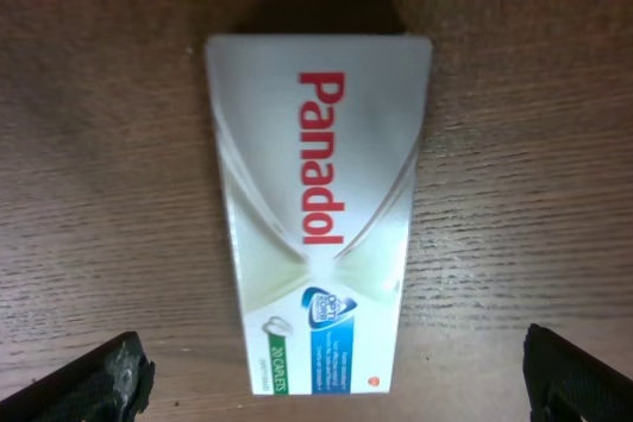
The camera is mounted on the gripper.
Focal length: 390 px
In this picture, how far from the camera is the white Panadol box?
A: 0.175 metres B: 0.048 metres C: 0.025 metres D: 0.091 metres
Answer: D
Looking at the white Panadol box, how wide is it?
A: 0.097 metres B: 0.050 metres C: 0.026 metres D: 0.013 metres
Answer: B
